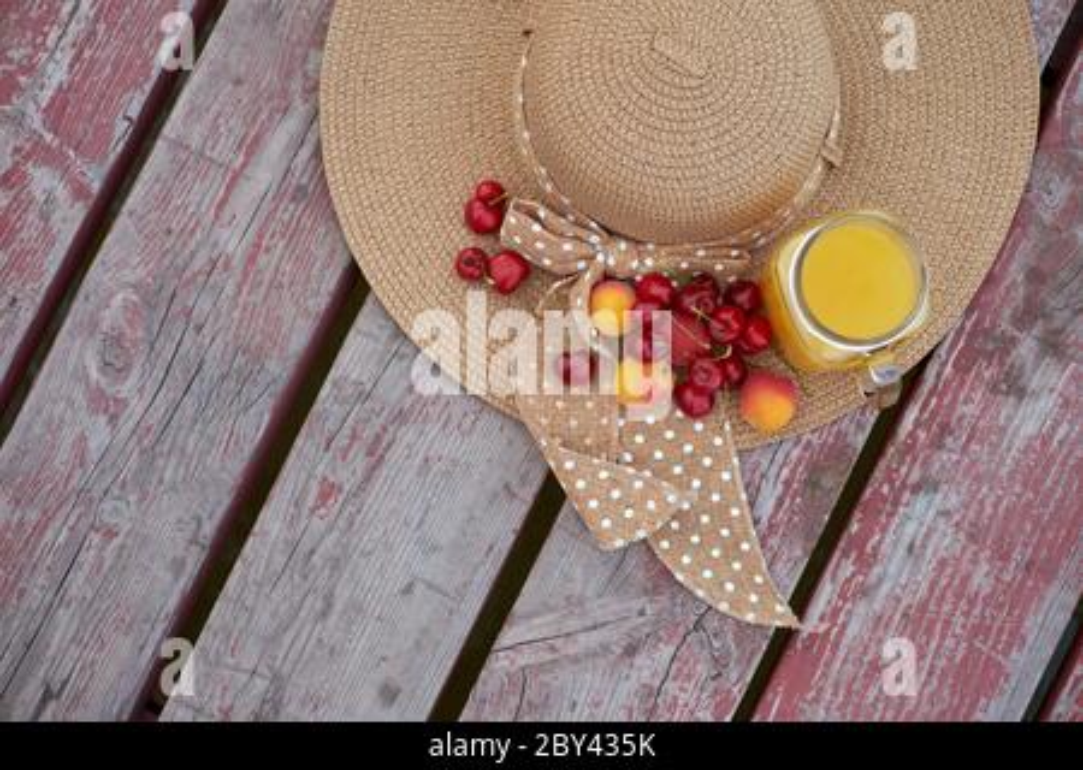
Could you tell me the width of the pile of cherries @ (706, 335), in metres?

0.074

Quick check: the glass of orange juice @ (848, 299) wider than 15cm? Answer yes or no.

No

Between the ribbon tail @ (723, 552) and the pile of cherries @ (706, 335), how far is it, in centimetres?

13.4

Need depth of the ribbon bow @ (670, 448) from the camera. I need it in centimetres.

95.5

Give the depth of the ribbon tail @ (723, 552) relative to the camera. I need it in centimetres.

97.1

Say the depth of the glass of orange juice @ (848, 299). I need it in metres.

0.899

